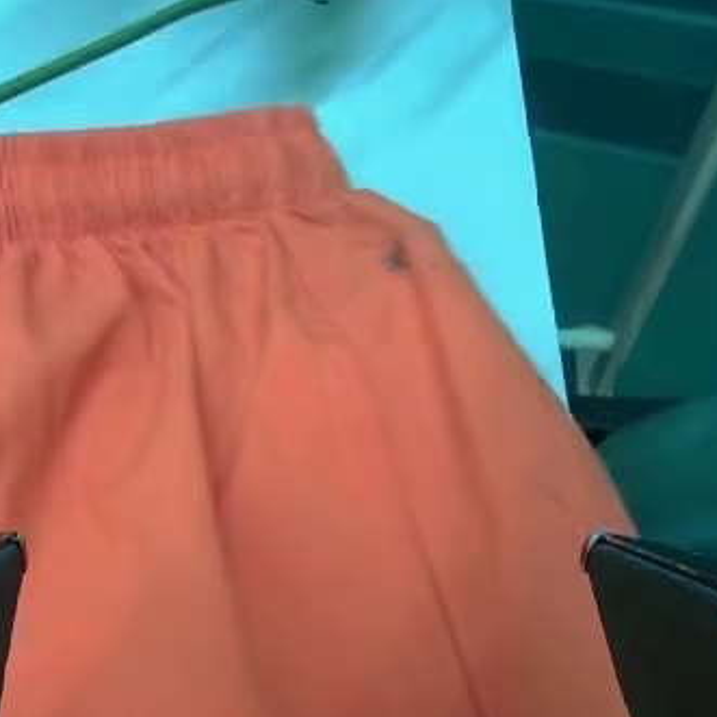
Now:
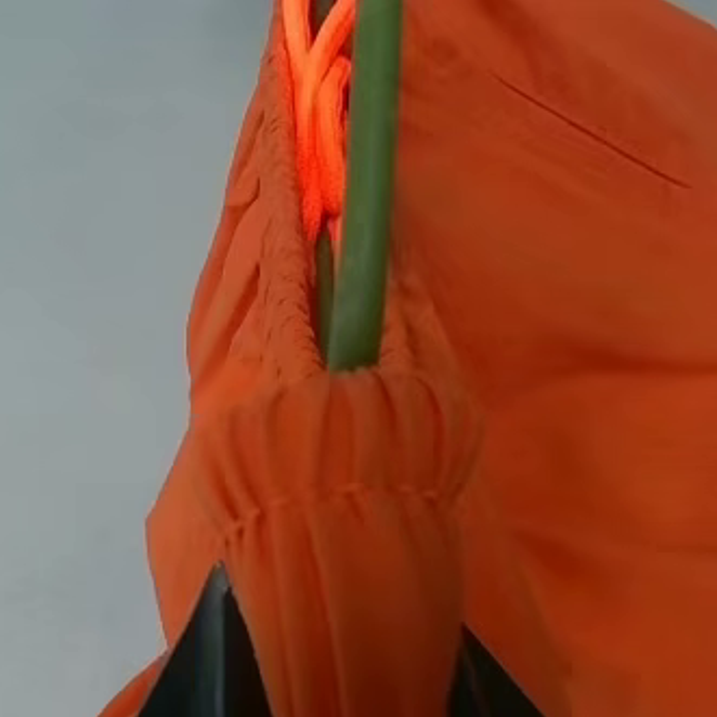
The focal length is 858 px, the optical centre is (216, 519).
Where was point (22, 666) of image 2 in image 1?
out of view
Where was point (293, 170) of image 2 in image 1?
moved
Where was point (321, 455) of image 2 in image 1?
moved
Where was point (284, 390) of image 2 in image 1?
moved
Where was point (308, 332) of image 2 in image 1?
moved
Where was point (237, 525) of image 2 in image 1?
moved
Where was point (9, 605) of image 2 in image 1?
out of view
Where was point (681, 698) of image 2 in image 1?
out of view
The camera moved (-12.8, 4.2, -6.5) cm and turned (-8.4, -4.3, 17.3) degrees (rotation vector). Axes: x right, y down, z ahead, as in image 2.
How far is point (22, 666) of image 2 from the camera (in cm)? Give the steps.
Match in image 1: out of view, so can't triangulate
Estimated depth ≈ 26.3 cm
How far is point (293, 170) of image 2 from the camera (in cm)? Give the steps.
Match in image 1: it moved, so can't triangulate
Estimated depth ≈ 9.0 cm
